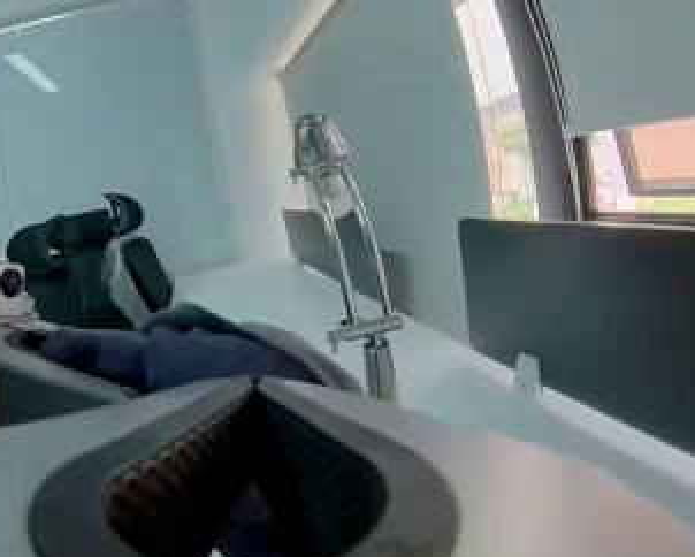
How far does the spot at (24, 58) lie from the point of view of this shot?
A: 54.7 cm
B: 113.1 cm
B: 113.1 cm
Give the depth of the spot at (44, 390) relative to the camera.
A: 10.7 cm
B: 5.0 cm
A: 10.7 cm
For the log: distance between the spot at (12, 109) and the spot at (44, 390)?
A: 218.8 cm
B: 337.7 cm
A: 218.8 cm
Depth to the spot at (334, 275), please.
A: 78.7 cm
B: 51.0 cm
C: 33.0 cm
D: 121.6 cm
D: 121.6 cm
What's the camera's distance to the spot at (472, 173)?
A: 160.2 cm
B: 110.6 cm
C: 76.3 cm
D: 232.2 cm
C: 76.3 cm
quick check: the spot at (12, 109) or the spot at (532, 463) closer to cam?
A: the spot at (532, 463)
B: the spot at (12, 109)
A: the spot at (532, 463)
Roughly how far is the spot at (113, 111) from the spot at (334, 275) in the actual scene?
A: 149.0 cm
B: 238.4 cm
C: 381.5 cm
A: 149.0 cm
